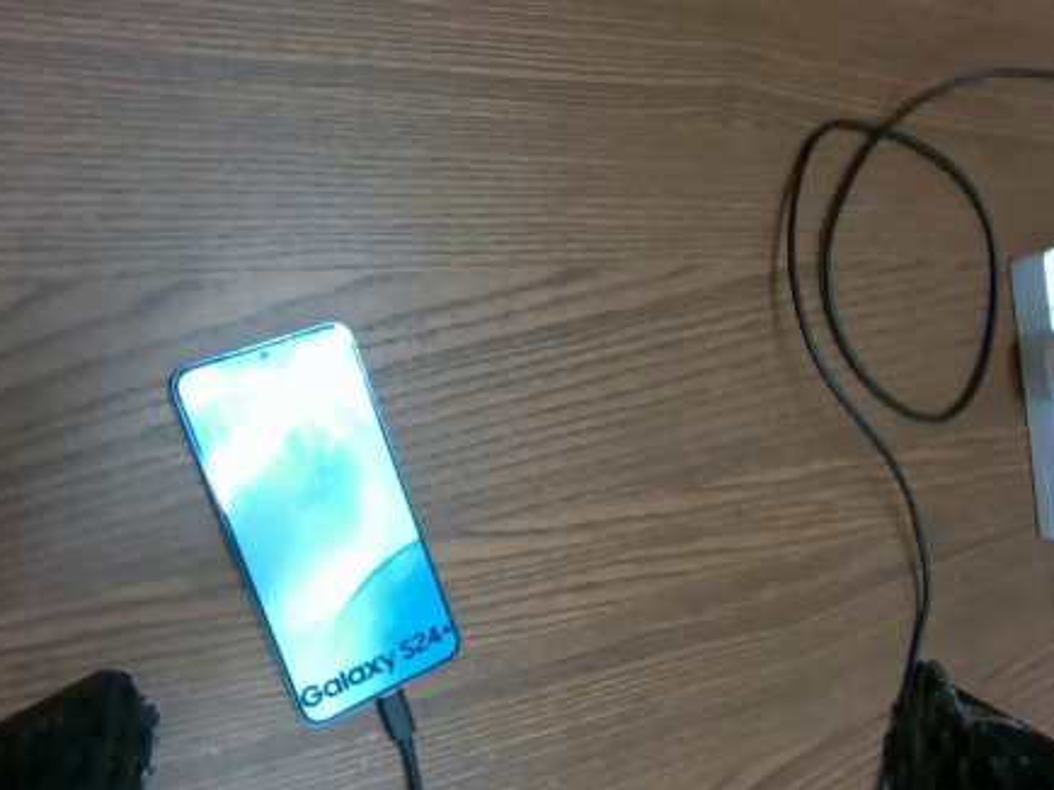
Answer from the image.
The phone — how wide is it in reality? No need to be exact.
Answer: 7 cm
